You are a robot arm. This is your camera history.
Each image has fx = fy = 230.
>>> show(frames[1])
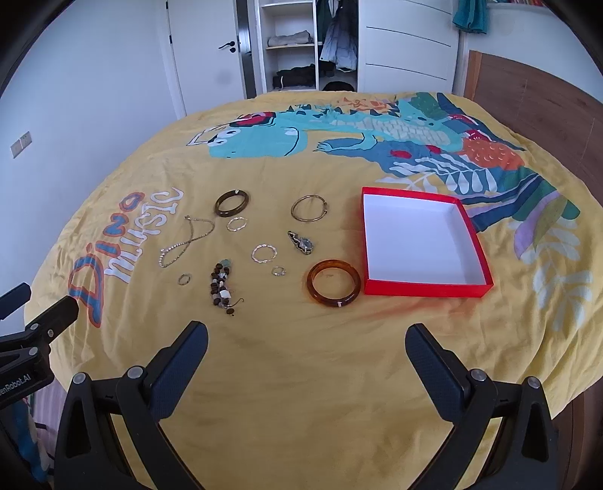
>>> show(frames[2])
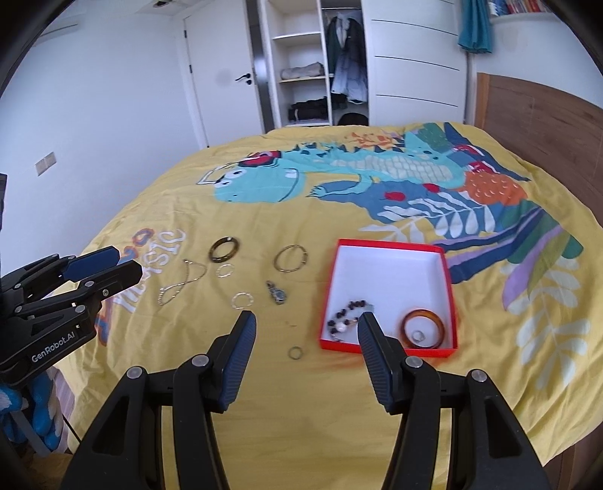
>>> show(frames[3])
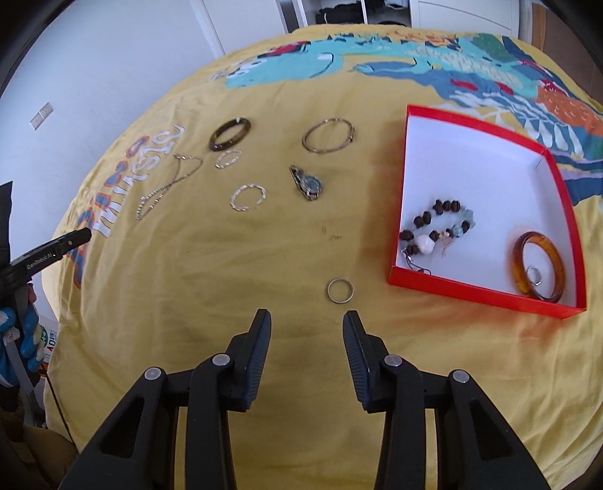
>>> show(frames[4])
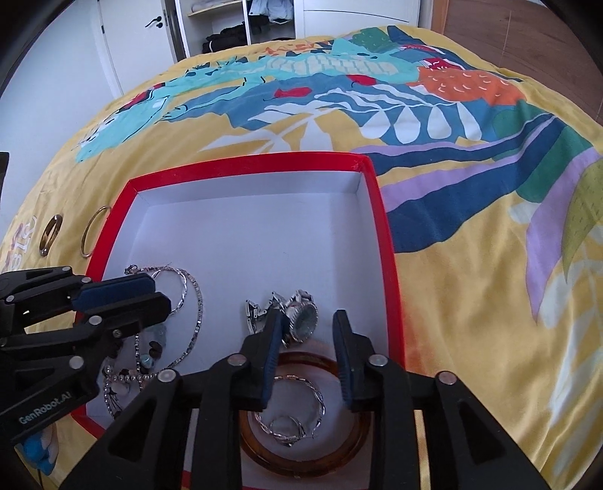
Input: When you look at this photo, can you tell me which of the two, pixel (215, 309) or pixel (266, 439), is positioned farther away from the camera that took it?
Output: pixel (215, 309)
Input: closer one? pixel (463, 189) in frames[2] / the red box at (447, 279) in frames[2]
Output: the red box at (447, 279) in frames[2]
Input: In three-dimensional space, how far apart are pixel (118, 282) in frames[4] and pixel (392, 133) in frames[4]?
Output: 28.0 cm
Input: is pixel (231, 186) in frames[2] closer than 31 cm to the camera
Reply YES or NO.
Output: NO
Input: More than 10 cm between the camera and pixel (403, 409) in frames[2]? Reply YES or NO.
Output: NO
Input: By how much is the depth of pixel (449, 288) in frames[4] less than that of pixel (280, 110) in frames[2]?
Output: 132.7 cm
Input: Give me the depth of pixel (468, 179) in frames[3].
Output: 19.2 cm
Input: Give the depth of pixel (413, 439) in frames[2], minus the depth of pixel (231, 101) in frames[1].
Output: -164.3 cm
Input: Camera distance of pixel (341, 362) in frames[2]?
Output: 30.7 cm
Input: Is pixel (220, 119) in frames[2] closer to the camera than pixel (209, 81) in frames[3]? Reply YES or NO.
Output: NO
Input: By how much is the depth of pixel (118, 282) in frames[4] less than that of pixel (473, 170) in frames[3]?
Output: 9.0 cm
